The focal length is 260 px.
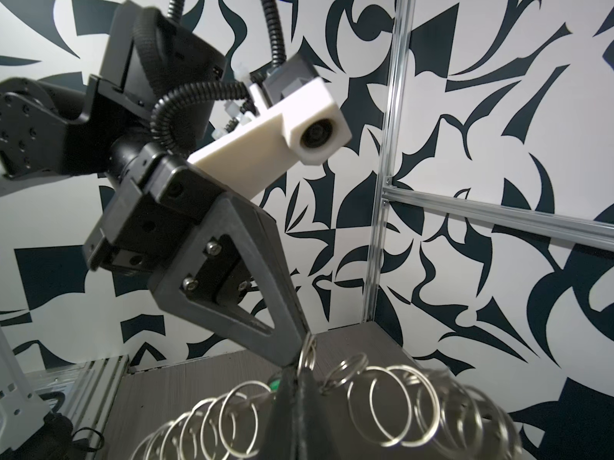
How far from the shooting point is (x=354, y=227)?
2.696ft

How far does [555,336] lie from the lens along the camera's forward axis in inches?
17.78

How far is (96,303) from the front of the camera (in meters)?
0.599

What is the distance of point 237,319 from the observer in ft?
0.401

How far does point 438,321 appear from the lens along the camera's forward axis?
66.3cm

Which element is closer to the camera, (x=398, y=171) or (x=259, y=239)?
(x=259, y=239)

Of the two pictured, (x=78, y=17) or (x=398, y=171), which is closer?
(x=78, y=17)

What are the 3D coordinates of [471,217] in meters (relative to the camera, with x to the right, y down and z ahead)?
(0.339, -0.024, 0.545)

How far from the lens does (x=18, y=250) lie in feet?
1.704

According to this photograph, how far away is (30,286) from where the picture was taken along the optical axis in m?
0.541

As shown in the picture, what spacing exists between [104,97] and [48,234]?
1.816ft

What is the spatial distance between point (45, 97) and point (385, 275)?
829mm

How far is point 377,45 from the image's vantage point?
711 mm

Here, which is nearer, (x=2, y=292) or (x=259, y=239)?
(x=259, y=239)

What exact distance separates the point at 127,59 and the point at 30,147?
93mm

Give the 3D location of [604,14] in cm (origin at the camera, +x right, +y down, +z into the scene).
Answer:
(41.5, -28.2, 38.3)

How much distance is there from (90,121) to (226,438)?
21.2 cm

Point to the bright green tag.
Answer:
(274, 385)
